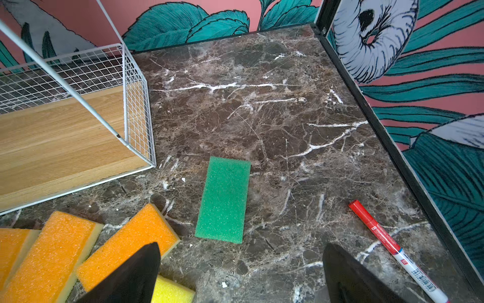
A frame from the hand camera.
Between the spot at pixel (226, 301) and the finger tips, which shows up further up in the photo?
The finger tips.
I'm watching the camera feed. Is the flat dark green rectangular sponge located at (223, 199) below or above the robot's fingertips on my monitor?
Above.
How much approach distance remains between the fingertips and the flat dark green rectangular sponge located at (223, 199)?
About 14.1 centimetres.
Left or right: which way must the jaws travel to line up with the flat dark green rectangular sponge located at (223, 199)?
Left.
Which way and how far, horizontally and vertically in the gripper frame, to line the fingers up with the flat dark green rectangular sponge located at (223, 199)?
Left 2.2 centimetres / down 8.3 centimetres.
